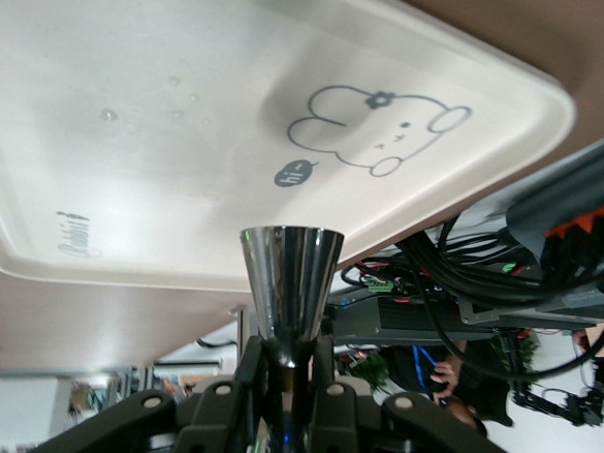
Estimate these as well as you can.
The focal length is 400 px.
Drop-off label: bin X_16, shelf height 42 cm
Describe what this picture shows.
A black gripper holds a shiny metal cup near a white tray with a cartoon animal drawn on it, with cables, equipment and a person in the background, and the view appears upside down.
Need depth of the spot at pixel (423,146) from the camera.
About 18 cm.
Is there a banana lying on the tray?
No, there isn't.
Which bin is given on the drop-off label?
The drop-off label gives bin X_16.
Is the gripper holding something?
Yes, the gripper is holding a shiny metal object.
